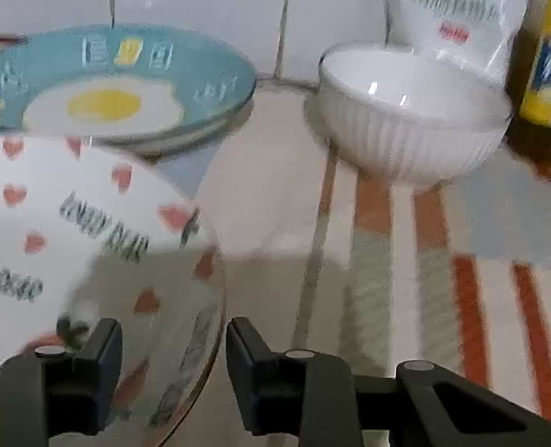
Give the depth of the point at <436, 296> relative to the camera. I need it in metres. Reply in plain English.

From the lens, the point at <436, 296> is about 0.247 m away.

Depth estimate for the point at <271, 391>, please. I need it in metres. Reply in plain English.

From the lens, the point at <271, 391> is about 0.097 m away.

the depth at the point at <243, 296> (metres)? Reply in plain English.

The scene depth at the point at <243, 296> is 0.230 m.

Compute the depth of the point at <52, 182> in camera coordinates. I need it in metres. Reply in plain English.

From the lens, the point at <52, 182> is about 0.217 m away.

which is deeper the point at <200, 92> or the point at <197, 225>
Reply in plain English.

Of the point at <200, 92> and the point at <197, 225>, the one with the larger depth is the point at <200, 92>.

